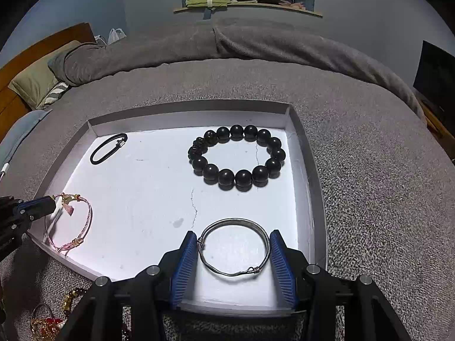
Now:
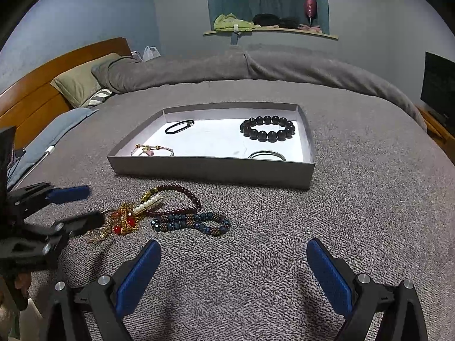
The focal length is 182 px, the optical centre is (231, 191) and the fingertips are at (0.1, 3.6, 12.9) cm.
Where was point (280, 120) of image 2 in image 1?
[258, 133]
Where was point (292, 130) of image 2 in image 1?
[280, 160]
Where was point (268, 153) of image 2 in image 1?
[237, 222]
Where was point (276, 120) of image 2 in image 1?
[252, 133]
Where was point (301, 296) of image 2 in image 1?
out of view
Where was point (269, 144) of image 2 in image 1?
[237, 198]
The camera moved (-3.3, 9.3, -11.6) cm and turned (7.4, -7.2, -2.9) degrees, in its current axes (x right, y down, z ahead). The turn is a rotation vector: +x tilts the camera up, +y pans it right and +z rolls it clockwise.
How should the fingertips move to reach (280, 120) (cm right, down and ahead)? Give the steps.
Same point in image 1: (258, 133)
Lens distortion: too large to triangulate
Depth by eye ≈ 30.0 cm
Right of the camera ≈ 8.7 cm
Down from the camera ≈ -12.7 cm
From the fingertips = (right, down, depth) - fingertips = (8.7, -12.7, 30.0) - (0.1, 3.6, 12.9) = (8.6, -16.3, 17.1) cm
Between the fingers? no
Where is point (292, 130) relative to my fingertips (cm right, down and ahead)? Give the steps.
Same point in image 1: (280, 160)
Lens distortion: too large to triangulate
Depth by eye ≈ 27.6 cm
Right of the camera ≈ 10.1 cm
Down from the camera ≈ -10.1 cm
From the fingertips = (right, down, depth) - fingertips = (10.1, -10.1, 27.6) - (0.1, 3.6, 12.9) = (10.0, -13.7, 14.7) cm
Between the fingers? no
